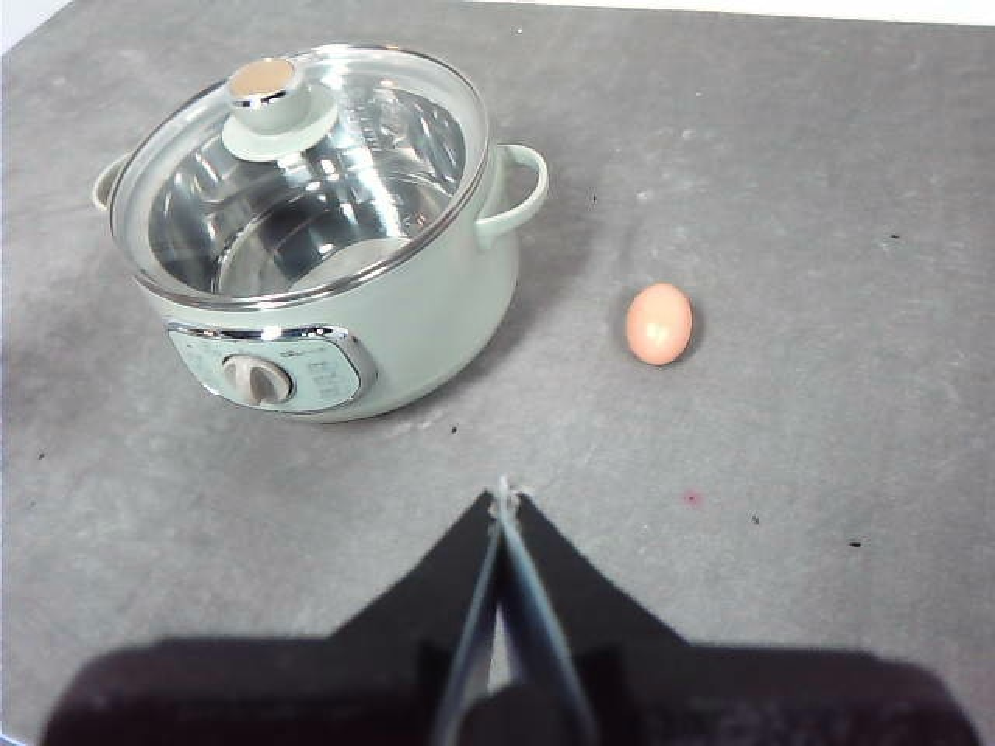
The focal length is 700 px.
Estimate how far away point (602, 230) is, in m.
0.549
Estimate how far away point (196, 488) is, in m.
0.467
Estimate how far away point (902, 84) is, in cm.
59.3
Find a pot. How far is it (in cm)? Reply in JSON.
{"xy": [317, 233], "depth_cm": 53.6}
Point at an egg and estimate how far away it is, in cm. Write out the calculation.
Location: (659, 324)
Opposite edges: (659, 283), (659, 366)
Apparent span = 366 - 283 = 83 px
Real span: about 5.5 cm
Distance = focal length * real span / apparent span = 700 * 5.5 / 83 = 46.4 cm
